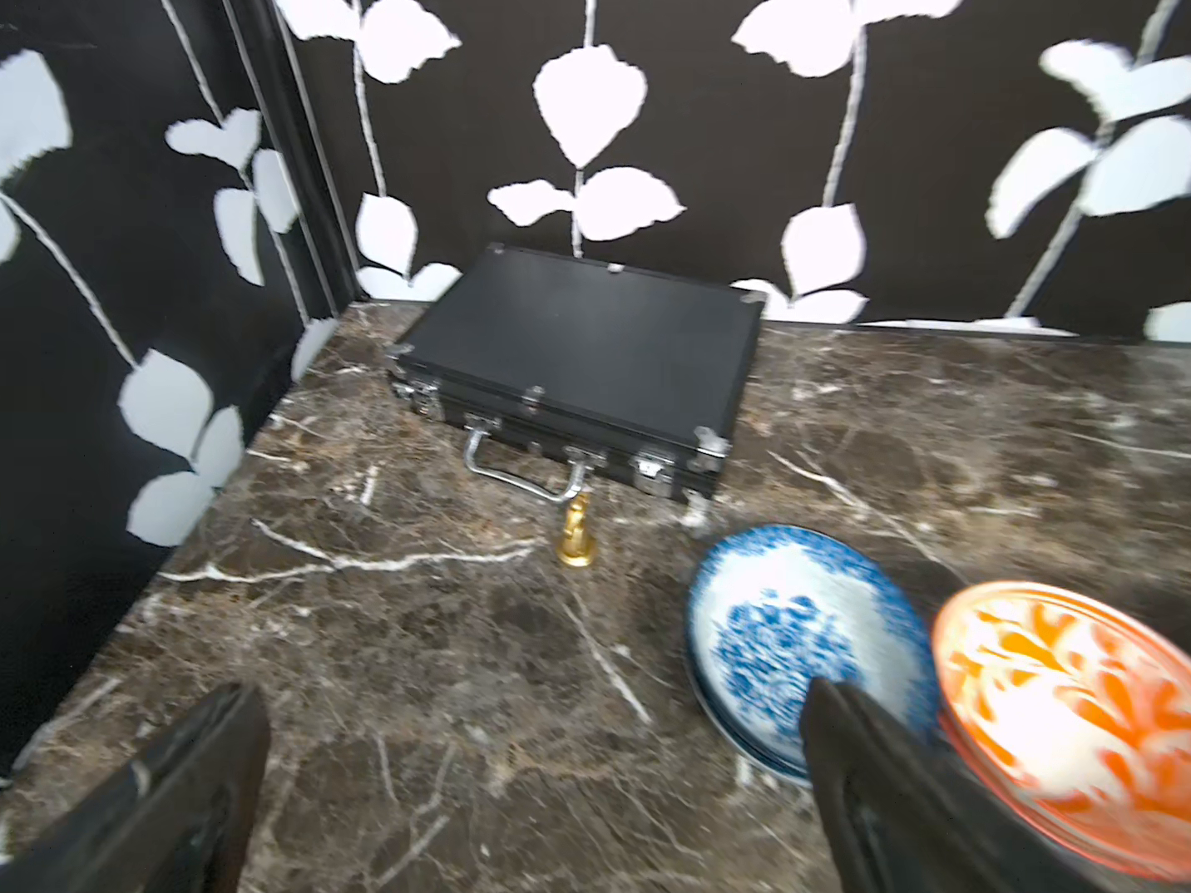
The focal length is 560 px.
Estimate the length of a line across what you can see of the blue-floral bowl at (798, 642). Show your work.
True size ≈ 11.9 cm
Opposite edges: (695, 689), (912, 608)
Size in pixels = √((912 − 695)² + (689 − 608)²) = 232 px
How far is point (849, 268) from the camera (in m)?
0.570
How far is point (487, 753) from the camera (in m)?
0.320
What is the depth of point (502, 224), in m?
0.617
